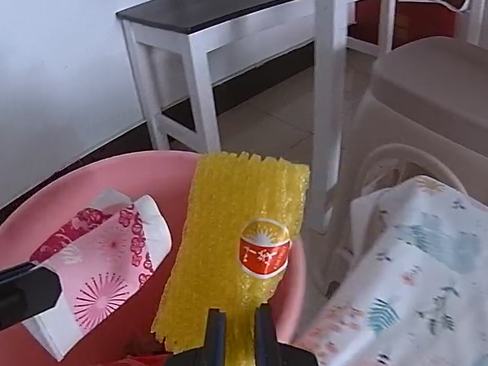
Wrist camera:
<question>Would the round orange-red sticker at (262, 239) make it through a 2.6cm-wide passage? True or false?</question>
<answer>True.</answer>
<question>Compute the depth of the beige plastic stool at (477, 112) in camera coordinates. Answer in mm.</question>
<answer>419</answer>
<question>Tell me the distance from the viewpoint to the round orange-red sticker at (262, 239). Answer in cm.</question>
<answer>12.1</answer>
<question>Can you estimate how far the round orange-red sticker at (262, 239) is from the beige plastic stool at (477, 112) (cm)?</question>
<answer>43.4</answer>
